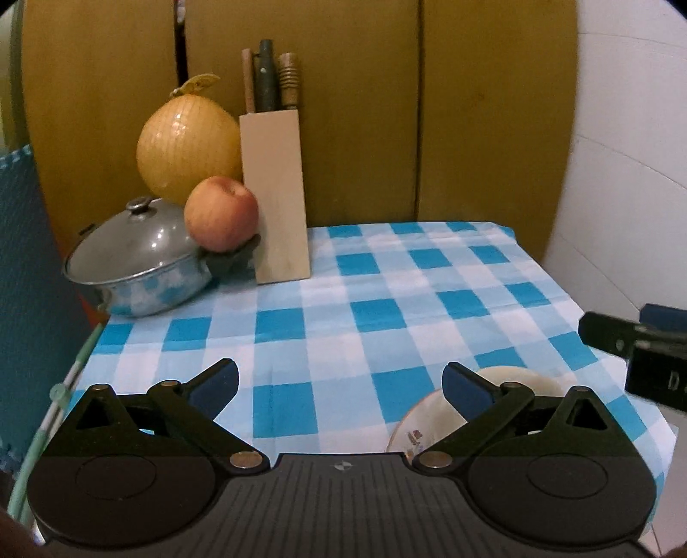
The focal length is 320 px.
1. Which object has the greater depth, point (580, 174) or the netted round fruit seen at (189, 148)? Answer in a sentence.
Of the pair point (580, 174) and the netted round fruit seen at (189, 148), the one farther out is point (580, 174).
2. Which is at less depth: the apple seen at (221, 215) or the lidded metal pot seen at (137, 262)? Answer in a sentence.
Of the apple seen at (221, 215) and the lidded metal pot seen at (137, 262), the one in front from the camera's view is the apple.
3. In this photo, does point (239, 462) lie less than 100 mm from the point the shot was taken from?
Yes
